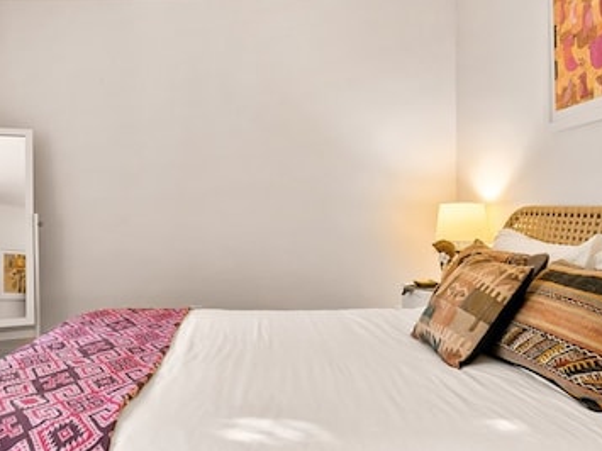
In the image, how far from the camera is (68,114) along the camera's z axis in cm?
341

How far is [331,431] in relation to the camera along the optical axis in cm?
116

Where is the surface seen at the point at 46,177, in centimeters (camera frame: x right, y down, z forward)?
(-181, -34, 340)

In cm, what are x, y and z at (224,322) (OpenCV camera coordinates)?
(-35, 43, 223)

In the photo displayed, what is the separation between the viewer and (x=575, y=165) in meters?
2.43

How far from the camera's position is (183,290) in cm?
353

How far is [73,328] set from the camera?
2.02 m

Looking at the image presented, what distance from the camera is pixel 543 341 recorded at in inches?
60.4

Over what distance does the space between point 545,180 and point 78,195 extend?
288 centimetres

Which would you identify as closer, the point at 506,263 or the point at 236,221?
the point at 506,263

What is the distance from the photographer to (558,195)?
255cm

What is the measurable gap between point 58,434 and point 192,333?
994mm

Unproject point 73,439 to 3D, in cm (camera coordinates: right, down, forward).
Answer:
(-50, 47, 105)

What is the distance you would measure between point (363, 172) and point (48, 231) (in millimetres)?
2277

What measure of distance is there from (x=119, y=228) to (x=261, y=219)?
1.02m

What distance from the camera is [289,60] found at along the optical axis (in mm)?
3547

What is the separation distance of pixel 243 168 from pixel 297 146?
0.41 m

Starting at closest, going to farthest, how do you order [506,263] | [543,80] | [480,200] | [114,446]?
[114,446] → [506,263] → [543,80] → [480,200]

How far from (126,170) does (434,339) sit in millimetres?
2482

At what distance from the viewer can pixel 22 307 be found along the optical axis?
320cm

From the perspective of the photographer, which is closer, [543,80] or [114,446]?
[114,446]

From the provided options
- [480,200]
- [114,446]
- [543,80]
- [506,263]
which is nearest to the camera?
[114,446]

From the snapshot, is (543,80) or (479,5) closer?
(543,80)
